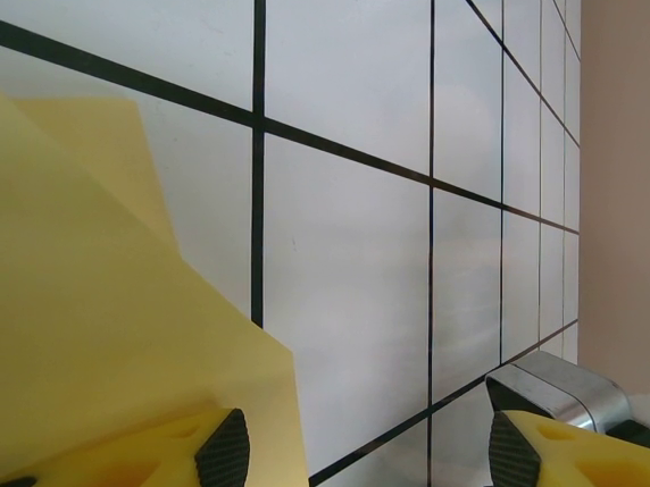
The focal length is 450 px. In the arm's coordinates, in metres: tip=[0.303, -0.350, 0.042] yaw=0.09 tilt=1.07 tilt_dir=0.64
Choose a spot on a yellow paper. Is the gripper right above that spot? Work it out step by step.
Yellow paper: pixel (117, 338)
Spot straight below the gripper: (258, 405)
Error right in the image ~ -0.036 m
Error up in the image ~ 0.020 m
Image right, in the arm's axes = (cos(yaw), sin(yaw)) = (cos(0.09), sin(0.09)) = (0.996, 0.090)
Image up, in the arm's axes = (-sin(yaw), cos(yaw)) = (-0.090, 0.996)
Move = error right * image right + error up * image up = -0.036 * (0.996, 0.090) + 0.020 * (-0.090, 0.996) = (-0.038, 0.017) m
New position = tip + move = (0.303, -0.350) + (-0.038, 0.017) = (0.265, -0.333) m
Length of the move = sqrt((-0.038)**2 + 0.017**2) = 0.042 m
Lined up (within 0.02 m)? 0.042 >= 0.02, so no
